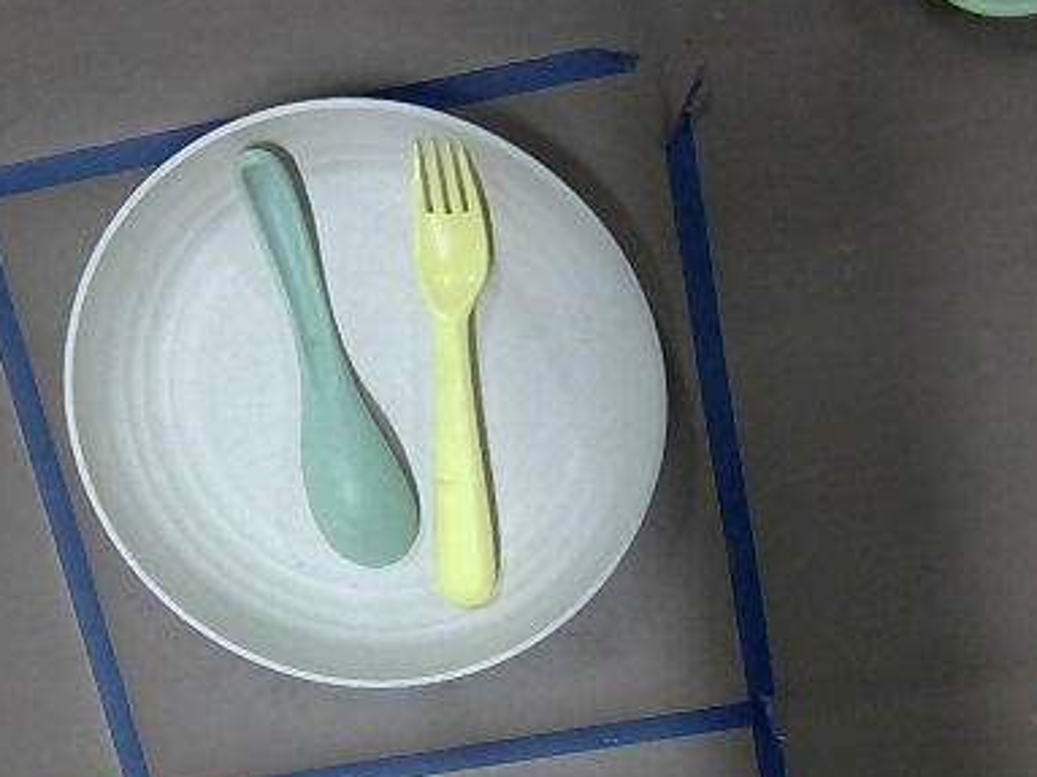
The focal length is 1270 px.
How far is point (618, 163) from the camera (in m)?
0.42
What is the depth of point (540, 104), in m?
0.42
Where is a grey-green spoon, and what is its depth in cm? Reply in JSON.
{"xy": [361, 494], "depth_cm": 44.1}
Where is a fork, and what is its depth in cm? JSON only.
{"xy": [450, 234], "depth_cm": 41.4}
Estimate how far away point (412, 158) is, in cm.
41.3
